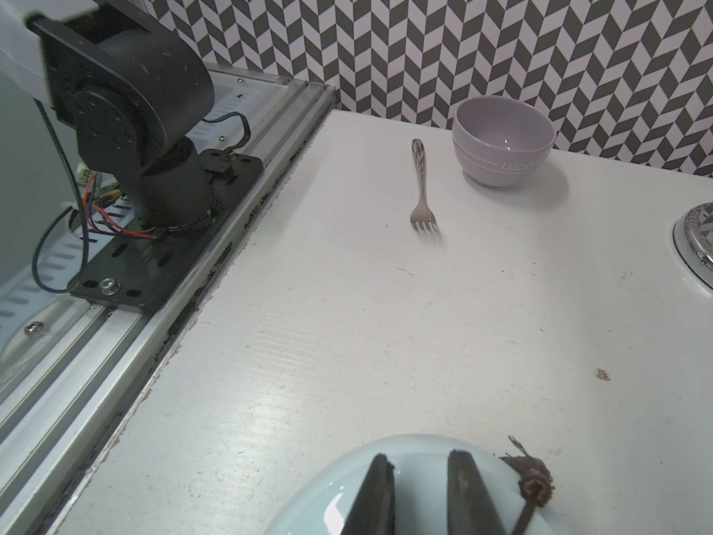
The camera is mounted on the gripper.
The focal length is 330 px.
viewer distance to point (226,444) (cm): 22.5
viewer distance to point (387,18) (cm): 44.5
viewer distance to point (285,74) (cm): 54.9
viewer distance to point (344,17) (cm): 46.4
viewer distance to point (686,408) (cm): 22.5
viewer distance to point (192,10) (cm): 53.7
